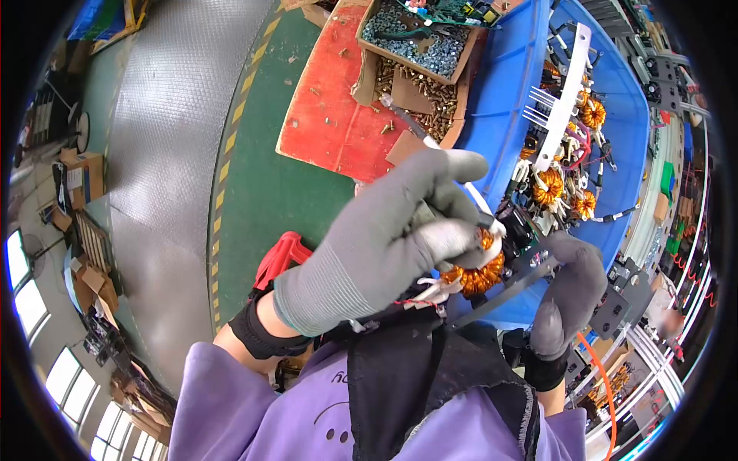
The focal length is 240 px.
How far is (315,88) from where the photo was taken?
0.355 metres

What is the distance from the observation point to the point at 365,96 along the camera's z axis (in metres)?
0.359

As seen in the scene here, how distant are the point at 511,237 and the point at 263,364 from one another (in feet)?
1.136

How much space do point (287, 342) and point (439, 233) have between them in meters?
0.154

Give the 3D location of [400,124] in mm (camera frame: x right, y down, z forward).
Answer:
(60, -176, 383)

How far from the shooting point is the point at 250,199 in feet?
3.894

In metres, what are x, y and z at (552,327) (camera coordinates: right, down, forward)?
(0.155, 0.086, 0.135)

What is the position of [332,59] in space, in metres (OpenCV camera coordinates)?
(-0.059, -0.288, 0.334)

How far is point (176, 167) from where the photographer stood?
41.65 inches

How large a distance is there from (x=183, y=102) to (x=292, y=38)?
721mm

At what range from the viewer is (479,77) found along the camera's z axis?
0.344 m

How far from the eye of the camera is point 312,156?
402 mm

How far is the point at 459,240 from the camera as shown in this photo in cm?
12.6

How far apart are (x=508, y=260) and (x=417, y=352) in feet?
0.582

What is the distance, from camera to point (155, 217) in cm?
116.2

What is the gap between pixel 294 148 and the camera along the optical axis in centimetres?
39.4
